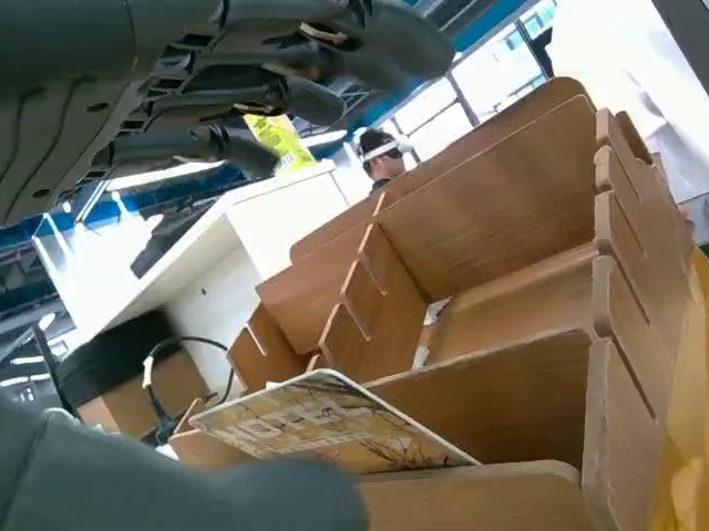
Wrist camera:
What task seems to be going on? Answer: Possibly handling a printed board at a wooden organizer
which is nearer, the surface at x=478, y=198 or the surface at x=707, y=422 Answer: the surface at x=707, y=422
Quick one: depth of the point near x=315, y=420? Say it as you would aloud. Answer: ten centimetres
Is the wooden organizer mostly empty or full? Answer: The wooden organizer's visible compartments look mostly empty.
I want to know how far the surface at x=545, y=357 is from the point near x=315, y=420. Say it as you would aloud. Answer: five centimetres
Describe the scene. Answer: A tilted view shows a brown wooden organizer with several compartments and a flat printed board resting at its front. Dark robotic fingers reach in from the top left, with white furniture and a black cable behind. A person wearing a headset is partly visible in the background near bright windows.
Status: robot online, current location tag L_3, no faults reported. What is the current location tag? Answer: L_3
How far is the surface at x=474, y=283 beyond the surface at x=545, y=357 as seen from the camera? Say it as you would aloud. Answer: twelve centimetres
